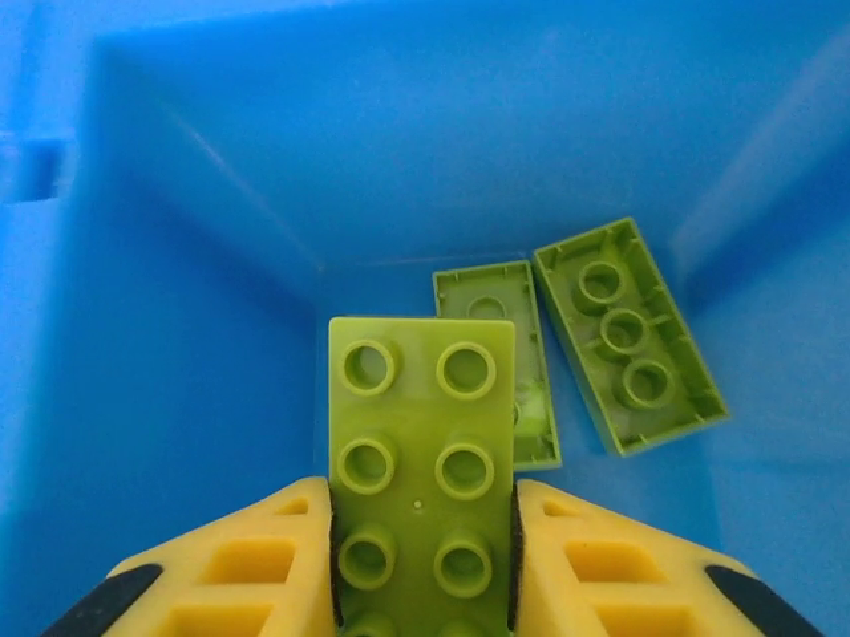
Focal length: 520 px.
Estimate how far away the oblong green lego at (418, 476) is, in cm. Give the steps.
Real size ≈ 3.0 cm
Edge pixels: (330, 477), (513, 476)
Size in pixels = sqrt((513 - 330)^2 + (477 - 476)^2) = 183 px
Depth = focal length * real size / size in pixels = 520 * 3.0 / 183 = 8.5 cm
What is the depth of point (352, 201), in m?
0.142
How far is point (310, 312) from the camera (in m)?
0.174
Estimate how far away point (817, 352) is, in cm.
10.5
